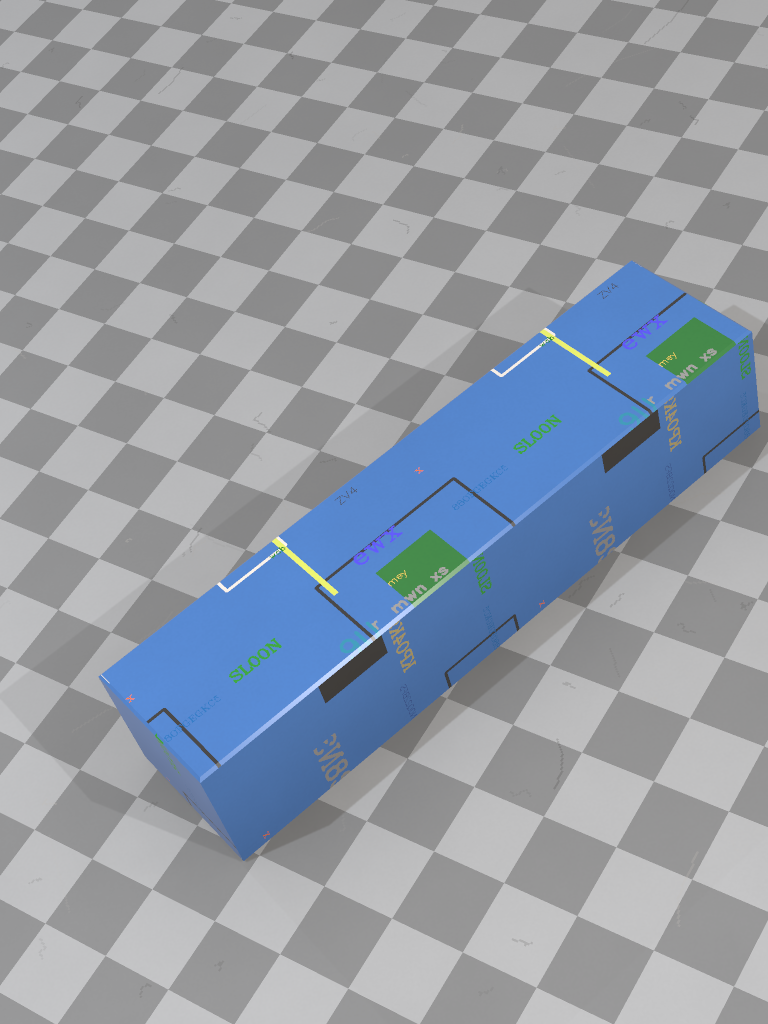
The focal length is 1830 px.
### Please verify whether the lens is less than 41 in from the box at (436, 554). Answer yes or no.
Yes

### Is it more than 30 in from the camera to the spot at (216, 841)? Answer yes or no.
No

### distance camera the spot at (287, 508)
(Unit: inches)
Approx. 20.8 in

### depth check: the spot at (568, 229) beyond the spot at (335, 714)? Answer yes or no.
Yes

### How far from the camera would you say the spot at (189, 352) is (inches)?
Approx. 22.8 in

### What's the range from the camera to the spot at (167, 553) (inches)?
Approx. 20.7 in

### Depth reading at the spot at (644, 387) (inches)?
Approx. 18.7 in

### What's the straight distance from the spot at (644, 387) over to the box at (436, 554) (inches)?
Approx. 2.8 in

